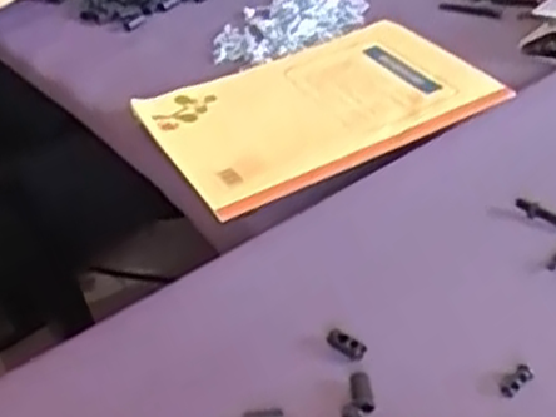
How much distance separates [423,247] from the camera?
490 mm

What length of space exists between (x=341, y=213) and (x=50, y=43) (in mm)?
363

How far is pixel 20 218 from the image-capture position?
74.6cm

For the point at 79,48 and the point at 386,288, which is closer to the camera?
the point at 386,288

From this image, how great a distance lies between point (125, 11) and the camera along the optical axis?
808mm

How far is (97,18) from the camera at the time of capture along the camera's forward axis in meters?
0.80

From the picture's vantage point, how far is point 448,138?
57.5cm

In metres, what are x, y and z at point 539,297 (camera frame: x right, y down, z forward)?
(0.128, 0.044, 0.466)

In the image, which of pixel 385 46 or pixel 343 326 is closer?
pixel 343 326

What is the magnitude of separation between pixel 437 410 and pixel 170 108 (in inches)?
12.19

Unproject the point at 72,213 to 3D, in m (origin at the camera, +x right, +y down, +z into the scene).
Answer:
(-0.174, 0.004, 0.779)

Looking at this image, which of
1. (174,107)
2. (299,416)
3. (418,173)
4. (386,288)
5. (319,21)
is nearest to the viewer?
(299,416)

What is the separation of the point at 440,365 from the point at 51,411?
180 millimetres

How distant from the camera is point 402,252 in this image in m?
0.49

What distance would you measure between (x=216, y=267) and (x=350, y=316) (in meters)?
0.08

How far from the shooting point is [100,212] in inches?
31.40

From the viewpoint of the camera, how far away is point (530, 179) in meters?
0.53

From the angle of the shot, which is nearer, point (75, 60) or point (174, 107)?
point (174, 107)

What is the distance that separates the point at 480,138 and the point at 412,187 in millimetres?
63

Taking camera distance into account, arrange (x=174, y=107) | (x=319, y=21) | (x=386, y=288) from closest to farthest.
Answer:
(x=386, y=288) < (x=174, y=107) < (x=319, y=21)

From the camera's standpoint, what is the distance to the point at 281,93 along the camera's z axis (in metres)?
0.64

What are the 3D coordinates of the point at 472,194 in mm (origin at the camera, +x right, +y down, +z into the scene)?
(107, -7, 522)

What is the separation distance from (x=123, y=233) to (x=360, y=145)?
1.046 feet
